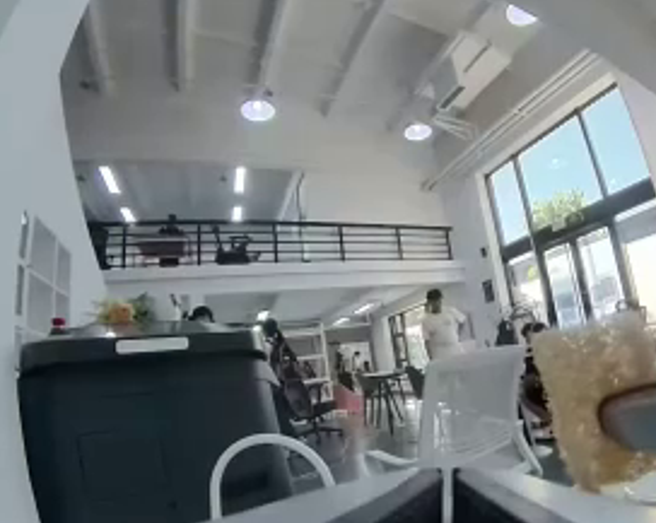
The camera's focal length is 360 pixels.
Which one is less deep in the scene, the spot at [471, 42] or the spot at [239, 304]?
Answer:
The spot at [471, 42], by the look of it.
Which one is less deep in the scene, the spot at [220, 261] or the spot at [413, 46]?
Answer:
The spot at [413, 46], by the look of it.
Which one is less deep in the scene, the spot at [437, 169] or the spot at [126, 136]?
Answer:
The spot at [126, 136], by the look of it.
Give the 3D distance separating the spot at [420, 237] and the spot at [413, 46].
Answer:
About 3.75 m, straight-line.
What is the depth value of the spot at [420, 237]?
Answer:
7.48 m or so.
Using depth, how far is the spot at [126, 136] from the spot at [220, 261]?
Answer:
That's roughly 2.62 m.
